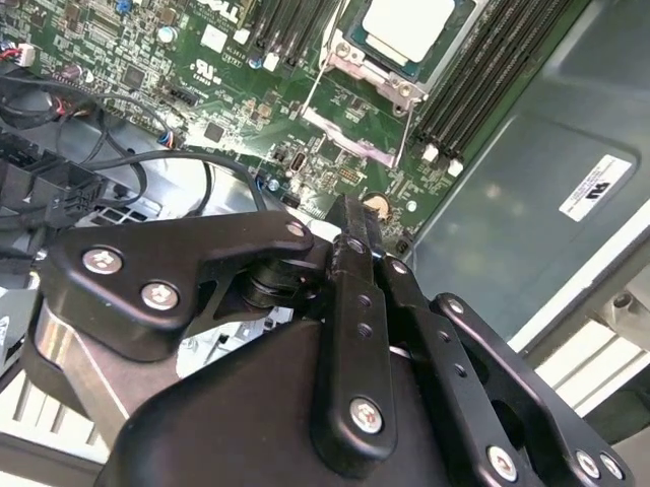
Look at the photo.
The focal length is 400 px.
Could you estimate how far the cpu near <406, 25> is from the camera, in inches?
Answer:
9.3 in
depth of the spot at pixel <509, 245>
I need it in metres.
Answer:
0.209 m
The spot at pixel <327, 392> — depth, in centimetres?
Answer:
6.5 cm
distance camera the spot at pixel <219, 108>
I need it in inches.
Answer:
10.5 in
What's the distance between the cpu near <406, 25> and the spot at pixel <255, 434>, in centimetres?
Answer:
24.5 cm
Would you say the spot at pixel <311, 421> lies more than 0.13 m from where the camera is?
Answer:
no
